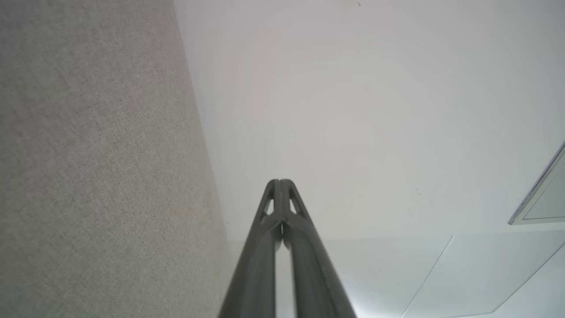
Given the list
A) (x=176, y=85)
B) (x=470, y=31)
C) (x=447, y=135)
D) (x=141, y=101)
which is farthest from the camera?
(x=447, y=135)

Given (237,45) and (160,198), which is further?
(237,45)

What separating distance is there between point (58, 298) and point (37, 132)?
0.108m

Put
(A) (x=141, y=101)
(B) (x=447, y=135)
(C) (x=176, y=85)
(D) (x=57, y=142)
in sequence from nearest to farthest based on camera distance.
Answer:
1. (D) (x=57, y=142)
2. (A) (x=141, y=101)
3. (C) (x=176, y=85)
4. (B) (x=447, y=135)

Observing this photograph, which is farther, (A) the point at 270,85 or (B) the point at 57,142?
(A) the point at 270,85

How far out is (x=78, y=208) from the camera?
5.84 inches

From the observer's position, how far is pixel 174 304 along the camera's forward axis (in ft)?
0.823

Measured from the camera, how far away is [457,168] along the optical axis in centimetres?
61.7

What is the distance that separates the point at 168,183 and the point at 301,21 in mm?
419

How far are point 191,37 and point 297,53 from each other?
24.2cm

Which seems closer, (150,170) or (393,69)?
(150,170)

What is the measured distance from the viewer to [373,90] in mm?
538

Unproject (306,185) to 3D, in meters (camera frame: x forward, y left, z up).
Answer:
(0.708, -0.081, -0.113)

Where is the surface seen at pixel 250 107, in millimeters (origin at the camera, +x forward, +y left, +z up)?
(579, 81, 116)

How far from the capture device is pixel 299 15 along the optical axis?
0.461 m

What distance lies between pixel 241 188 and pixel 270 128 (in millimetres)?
249

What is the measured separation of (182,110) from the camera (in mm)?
300

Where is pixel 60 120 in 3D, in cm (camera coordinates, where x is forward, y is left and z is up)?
(13.8, 14.6, 2.0)

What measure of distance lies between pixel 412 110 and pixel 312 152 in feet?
0.911

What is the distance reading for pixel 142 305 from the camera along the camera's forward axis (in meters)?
0.204

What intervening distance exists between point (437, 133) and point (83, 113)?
693 mm

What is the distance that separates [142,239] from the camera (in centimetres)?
20.8

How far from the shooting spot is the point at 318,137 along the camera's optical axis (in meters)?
0.617
